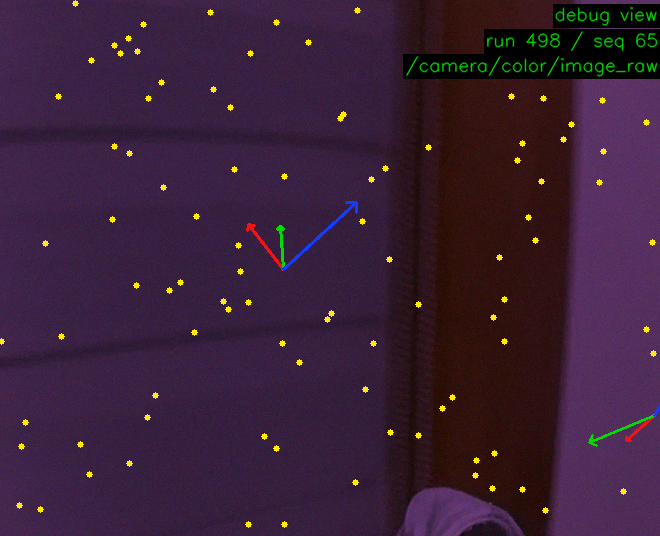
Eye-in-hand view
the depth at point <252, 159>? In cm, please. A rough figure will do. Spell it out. Forty centimetres
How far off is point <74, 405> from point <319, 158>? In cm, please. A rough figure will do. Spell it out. Twenty-two centimetres
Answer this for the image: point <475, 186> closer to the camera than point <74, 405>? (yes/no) No
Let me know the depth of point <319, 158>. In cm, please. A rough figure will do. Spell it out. Forty-three centimetres
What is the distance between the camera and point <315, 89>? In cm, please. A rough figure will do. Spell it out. Forty-three centimetres
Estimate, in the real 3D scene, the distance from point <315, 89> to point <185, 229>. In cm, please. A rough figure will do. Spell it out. Thirteen centimetres
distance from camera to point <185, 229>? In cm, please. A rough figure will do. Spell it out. Thirty-eight centimetres
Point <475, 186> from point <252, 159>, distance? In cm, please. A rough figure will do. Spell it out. Fifteen centimetres
